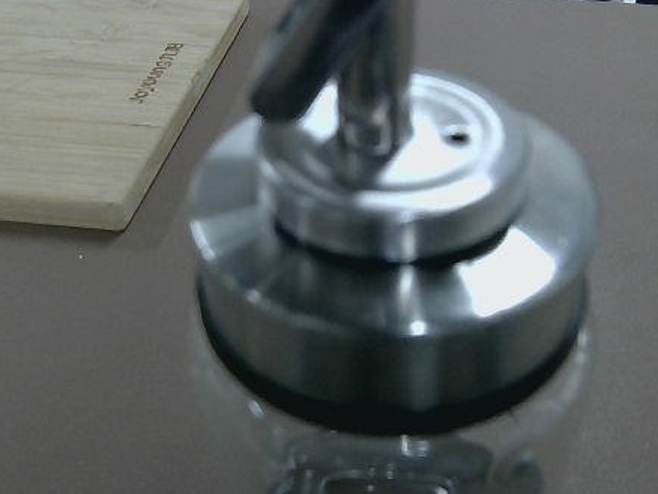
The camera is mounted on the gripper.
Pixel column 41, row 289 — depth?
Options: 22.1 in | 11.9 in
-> 11.9 in
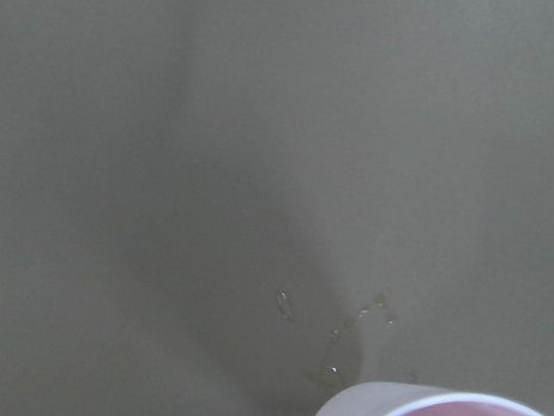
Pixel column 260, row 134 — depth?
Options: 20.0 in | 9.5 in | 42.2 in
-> 9.5 in
